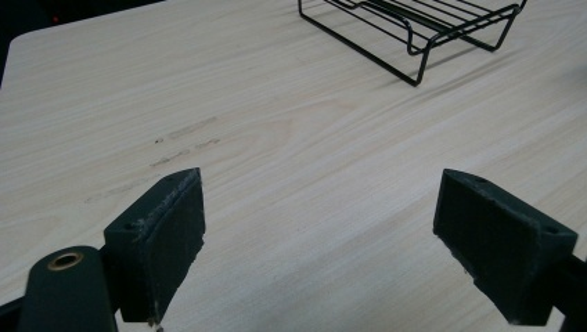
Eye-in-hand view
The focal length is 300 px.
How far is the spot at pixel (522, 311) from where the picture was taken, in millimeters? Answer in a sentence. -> From the lens, the spot at pixel (522, 311) is about 69 millimeters away.
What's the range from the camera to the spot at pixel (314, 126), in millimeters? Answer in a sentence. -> The depth of the spot at pixel (314, 126) is 236 millimeters.
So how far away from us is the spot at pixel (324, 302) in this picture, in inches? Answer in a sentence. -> The z-distance from the camera to the spot at pixel (324, 302) is 5.9 inches.
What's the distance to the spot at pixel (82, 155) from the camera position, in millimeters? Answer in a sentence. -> The z-distance from the camera to the spot at pixel (82, 155) is 231 millimeters.
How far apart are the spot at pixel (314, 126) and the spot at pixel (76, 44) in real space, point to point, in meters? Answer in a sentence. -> Measured in 3D, the distance from the spot at pixel (314, 126) to the spot at pixel (76, 44) is 0.328 meters.
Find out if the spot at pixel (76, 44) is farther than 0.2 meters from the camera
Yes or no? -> Yes.
